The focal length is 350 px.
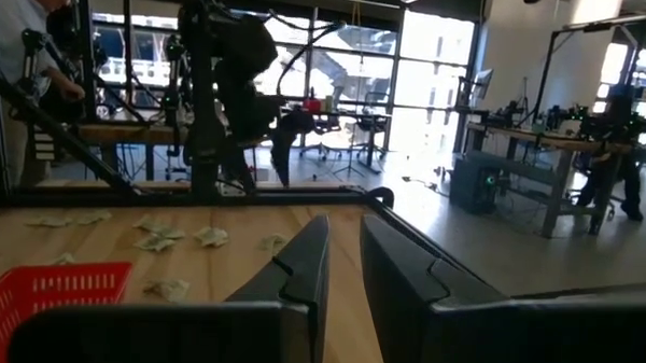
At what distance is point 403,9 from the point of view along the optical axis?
14.607 feet

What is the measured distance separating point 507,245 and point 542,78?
2258 millimetres

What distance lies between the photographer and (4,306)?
13.04 inches

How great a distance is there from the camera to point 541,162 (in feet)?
10.855

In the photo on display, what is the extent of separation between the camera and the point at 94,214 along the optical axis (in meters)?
0.627

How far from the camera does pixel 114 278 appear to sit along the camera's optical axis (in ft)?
1.240

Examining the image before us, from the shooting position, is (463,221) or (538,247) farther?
(463,221)

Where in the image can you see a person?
(9, 28)

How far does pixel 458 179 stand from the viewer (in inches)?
141.63

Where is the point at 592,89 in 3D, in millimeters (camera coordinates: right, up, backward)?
(2934, 996, -3796)

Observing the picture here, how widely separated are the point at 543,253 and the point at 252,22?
302.0cm

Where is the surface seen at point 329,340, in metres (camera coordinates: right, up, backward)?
(0.007, -0.171, -0.378)

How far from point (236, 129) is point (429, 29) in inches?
185.87

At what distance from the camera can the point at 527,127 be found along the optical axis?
3.442 m

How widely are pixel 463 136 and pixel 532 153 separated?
3.045ft

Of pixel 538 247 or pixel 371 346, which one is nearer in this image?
pixel 371 346

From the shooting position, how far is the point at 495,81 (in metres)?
4.311

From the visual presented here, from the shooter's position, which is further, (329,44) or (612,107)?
(329,44)
